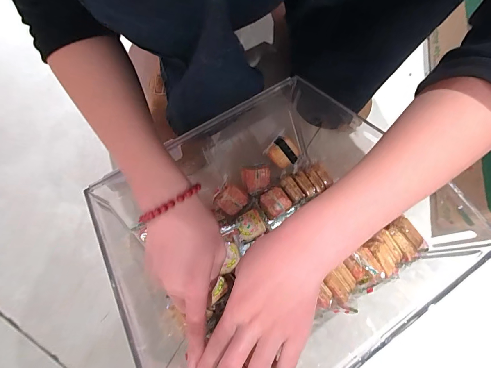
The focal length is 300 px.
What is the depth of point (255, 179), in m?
0.439
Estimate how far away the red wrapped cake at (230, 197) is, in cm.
44.9
